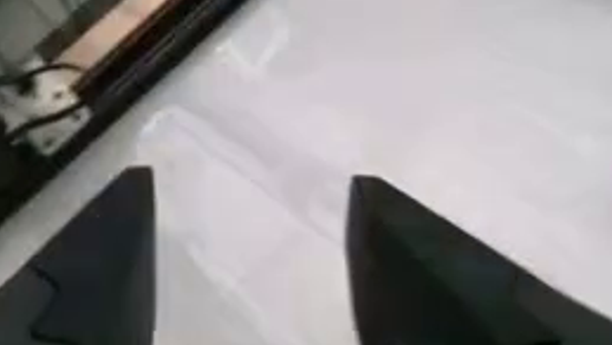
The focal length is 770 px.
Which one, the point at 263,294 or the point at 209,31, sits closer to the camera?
the point at 263,294

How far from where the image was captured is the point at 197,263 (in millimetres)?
497

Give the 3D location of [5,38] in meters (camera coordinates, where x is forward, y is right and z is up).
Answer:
(2.552, -1.065, 0.467)

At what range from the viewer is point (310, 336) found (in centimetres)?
42.5

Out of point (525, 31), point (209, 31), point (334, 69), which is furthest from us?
point (209, 31)

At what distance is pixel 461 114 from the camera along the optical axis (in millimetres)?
483

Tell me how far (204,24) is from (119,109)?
108 millimetres

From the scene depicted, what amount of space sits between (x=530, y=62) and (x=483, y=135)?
0.060 metres

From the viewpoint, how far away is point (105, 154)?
62.5 centimetres

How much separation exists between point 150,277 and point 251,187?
43.2cm

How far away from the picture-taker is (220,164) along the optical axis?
554mm

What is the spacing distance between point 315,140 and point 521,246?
6.51 inches

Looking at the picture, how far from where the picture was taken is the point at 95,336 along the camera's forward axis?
0.209 ft

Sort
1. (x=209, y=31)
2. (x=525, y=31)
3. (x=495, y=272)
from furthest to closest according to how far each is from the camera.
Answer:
(x=209, y=31), (x=525, y=31), (x=495, y=272)

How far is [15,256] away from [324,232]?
269 millimetres

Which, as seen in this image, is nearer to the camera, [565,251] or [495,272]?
[495,272]

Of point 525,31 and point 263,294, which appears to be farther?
point 525,31

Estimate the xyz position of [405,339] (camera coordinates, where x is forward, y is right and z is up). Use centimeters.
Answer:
(8.7, 1.0, -1.8)

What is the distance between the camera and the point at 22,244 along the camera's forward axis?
1.946 ft

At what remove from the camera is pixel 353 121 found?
52.0 cm

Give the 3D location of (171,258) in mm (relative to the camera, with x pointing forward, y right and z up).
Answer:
(512, -91, -57)

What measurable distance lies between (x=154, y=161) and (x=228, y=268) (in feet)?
0.470

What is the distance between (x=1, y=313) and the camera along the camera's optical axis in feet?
0.211
